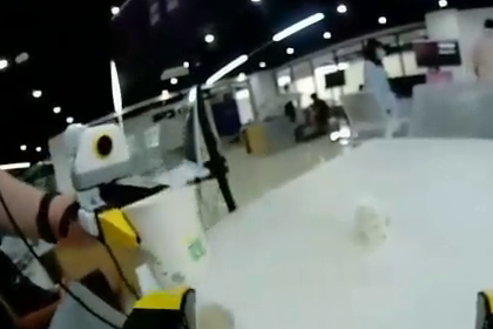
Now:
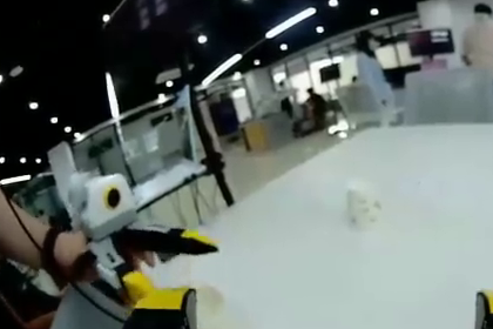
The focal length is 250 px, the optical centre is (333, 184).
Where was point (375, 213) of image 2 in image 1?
[384, 230]
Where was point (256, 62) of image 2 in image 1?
[261, 65]
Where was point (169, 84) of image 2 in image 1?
[174, 81]
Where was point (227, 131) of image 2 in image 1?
[228, 132]
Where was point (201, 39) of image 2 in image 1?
[208, 38]
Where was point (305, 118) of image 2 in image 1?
[308, 123]
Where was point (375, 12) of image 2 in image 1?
[383, 20]
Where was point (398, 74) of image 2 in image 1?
[403, 84]
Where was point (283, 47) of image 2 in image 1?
[289, 51]
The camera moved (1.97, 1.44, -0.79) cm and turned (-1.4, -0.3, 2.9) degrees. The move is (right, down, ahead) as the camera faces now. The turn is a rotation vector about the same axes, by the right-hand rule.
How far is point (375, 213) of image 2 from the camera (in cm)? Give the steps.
In image 1: (384, 230)
Lens distortion: small
Corrected for the turn = (384, 230) rotated by (1.4, 0.3, -2.9) degrees = (387, 221)
Parallax in x = 387 − 375 = 12 px
Pixels from centre = 387 − 333 = 54 px
Depth = (focal length × move right − pixels from centre × move ahead) ÷ parallax = (250 × 1.97 − 54 × (-0.79)) ÷ 12 = (492.5 − (-42.66)) ÷ 12 = 535.16 ÷ 12 = 44.6 cm
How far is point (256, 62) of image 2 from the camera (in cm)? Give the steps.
In image 1: (261, 65)
Lens distortion: too large to triangulate
Depth ≈ 521.7 cm
